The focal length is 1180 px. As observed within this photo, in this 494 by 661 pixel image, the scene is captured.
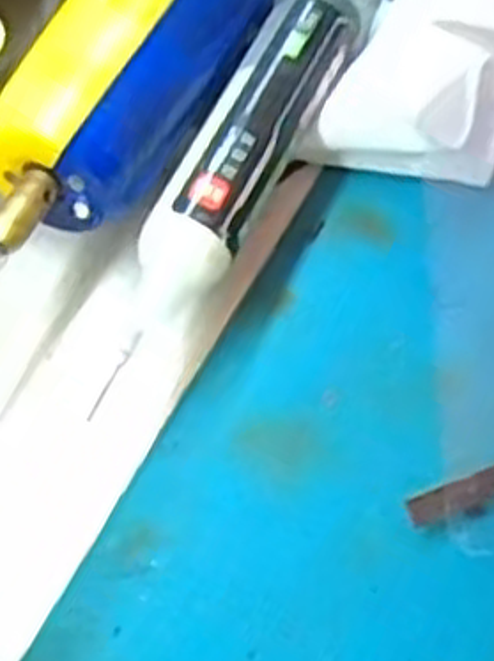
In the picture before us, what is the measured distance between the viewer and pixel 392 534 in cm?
21.5

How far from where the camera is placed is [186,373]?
0.232 m

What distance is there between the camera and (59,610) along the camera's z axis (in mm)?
212

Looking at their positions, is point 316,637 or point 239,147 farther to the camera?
point 239,147

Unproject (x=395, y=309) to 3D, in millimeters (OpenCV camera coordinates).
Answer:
(30, -4, 243)

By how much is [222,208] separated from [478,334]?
0.192 feet

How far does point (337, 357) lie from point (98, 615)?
0.224 feet

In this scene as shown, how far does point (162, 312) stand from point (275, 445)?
0.109 feet

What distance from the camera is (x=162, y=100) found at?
232 mm

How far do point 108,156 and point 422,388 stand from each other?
76 millimetres

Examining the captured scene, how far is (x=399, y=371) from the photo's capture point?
235mm

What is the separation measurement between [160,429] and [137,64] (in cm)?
7.2

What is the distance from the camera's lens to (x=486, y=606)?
0.680 ft

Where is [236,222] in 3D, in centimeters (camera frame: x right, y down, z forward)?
(-0.2, -2.1, 22.8)

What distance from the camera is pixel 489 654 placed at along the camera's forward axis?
204 millimetres

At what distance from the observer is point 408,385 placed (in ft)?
0.766

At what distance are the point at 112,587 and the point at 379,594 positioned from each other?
48mm

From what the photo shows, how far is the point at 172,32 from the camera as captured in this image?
0.776 ft

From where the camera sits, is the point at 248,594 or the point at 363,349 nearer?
the point at 248,594

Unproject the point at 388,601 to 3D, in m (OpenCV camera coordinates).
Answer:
(0.025, 0.047, 0.209)

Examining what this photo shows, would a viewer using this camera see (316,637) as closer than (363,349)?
Yes
